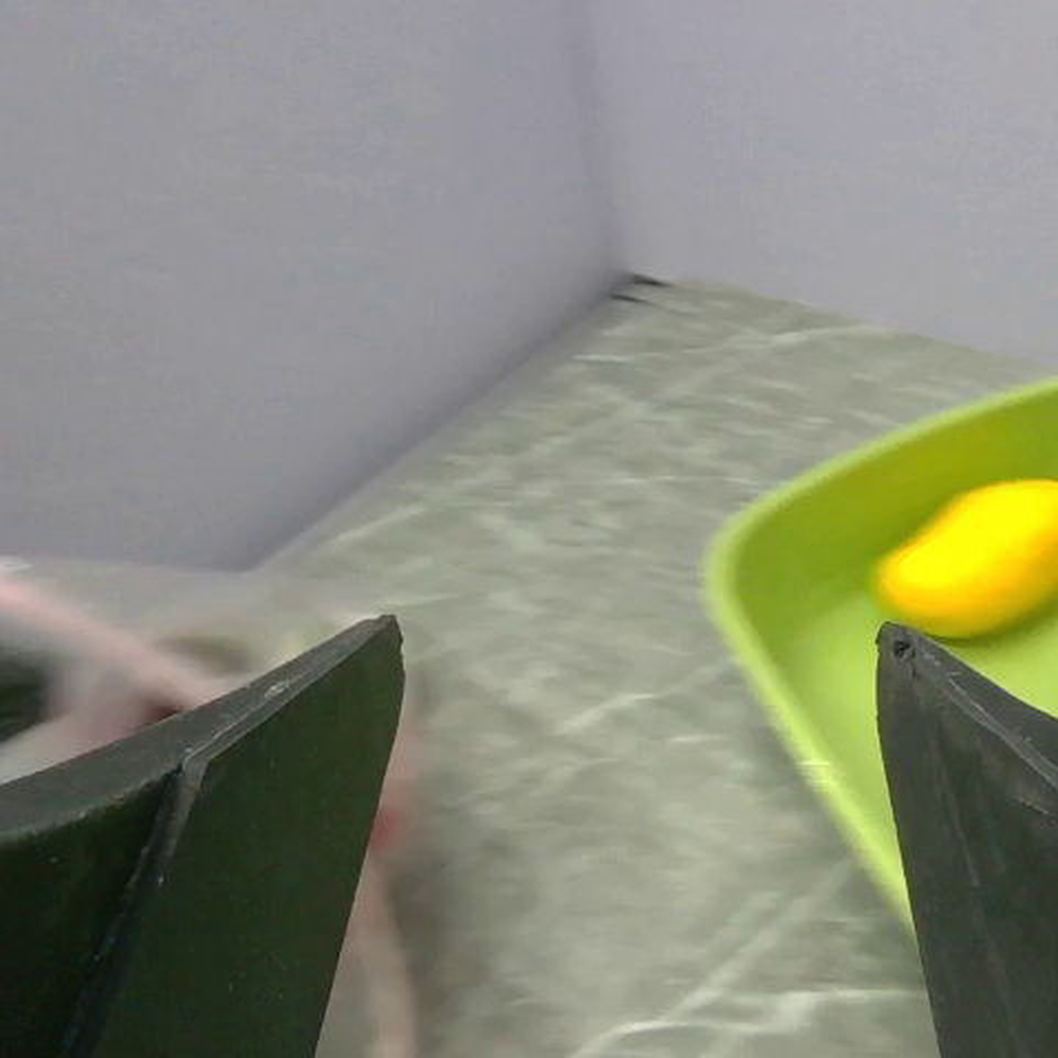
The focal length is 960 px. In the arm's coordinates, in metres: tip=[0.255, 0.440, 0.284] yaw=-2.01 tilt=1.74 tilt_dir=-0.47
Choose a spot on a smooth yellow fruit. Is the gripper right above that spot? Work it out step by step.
Smooth yellow fruit: at (1006, 549)
Spot straight below the gripper: below the image
Error right in the image ≈ 0.133 m
Error up in the image ≈ 0.241 m
Image right, in the arm's axes = (cos(yaw), sin(yaw)) = (cos(-2.01), sin(-2.01)) = (-0.425, -0.905)
Image up, in the arm's axes = (-sin(yaw), cos(yaw)) = (0.905, -0.425)
Move = error right · image right + error up · image up = 0.133 · (-0.425, -0.905) + 0.241 · (0.905, -0.425) = (0.162, -0.223) m
Target = tip + move = (0.255, 0.440) + (0.162, -0.223) = (0.417, 0.217) m
Length of the move = √(0.162² + (-0.223)²) = 0.276 m
Lined up (within 0.02 m)? 0.276 ≥ 0.02, so no
